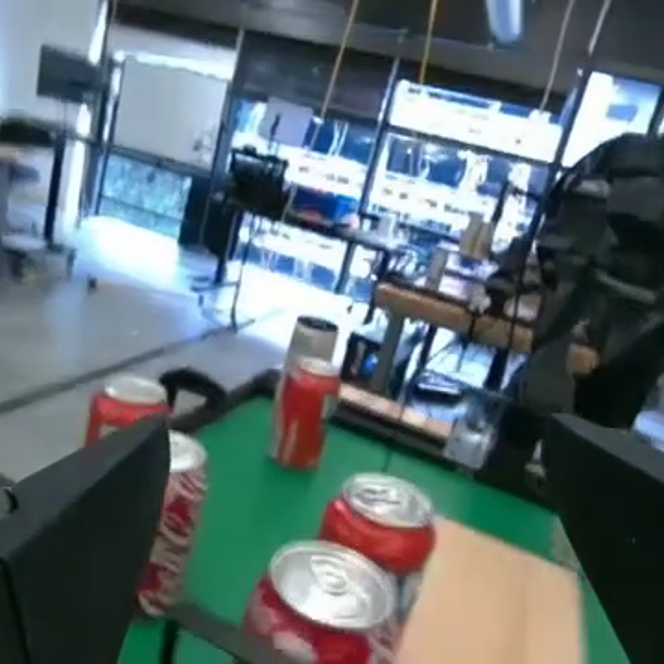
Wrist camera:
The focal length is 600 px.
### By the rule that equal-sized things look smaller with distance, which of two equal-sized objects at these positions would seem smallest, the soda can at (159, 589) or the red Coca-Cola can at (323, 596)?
the soda can

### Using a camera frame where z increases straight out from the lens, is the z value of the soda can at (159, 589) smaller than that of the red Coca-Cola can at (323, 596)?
no

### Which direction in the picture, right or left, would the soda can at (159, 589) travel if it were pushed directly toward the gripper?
right

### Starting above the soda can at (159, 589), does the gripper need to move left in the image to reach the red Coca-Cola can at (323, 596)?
no

